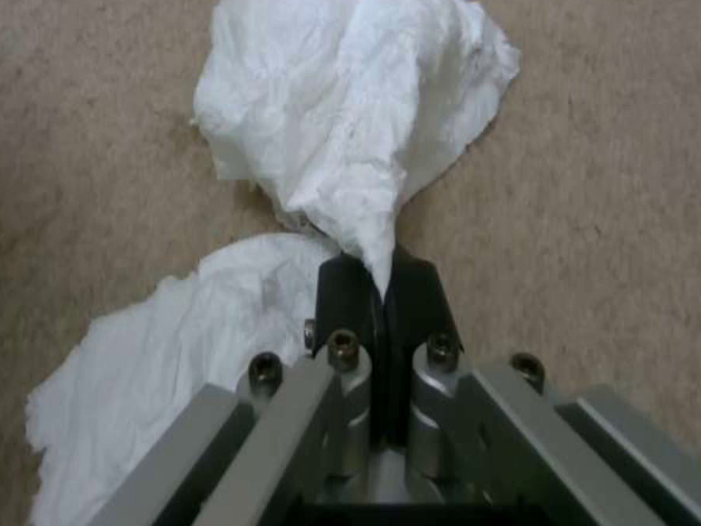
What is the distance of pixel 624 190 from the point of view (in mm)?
170

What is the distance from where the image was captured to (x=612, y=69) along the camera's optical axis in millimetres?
191

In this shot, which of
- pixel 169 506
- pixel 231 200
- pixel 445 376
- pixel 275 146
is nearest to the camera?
pixel 169 506

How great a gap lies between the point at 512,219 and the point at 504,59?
6.0 centimetres

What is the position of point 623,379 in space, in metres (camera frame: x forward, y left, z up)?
(0.144, -0.102, -0.033)

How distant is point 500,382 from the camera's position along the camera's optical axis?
0.081m

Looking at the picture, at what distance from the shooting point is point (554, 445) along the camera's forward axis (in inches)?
2.62

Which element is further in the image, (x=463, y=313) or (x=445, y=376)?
(x=463, y=313)

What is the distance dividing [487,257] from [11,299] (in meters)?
0.185

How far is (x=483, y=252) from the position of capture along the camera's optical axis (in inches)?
6.21

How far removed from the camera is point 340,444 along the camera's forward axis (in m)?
0.095

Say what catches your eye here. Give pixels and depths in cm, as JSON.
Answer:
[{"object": "tissue", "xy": [343, 136], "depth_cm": 12.9}]

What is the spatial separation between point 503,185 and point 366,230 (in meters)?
0.081

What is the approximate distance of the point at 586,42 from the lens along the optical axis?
7.72 inches

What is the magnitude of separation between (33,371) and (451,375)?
5.66 inches

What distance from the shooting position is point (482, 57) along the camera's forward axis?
16.1 centimetres

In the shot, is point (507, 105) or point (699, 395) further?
point (507, 105)

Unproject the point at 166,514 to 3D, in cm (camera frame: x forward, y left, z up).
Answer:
(6.2, 3.0, -3.1)
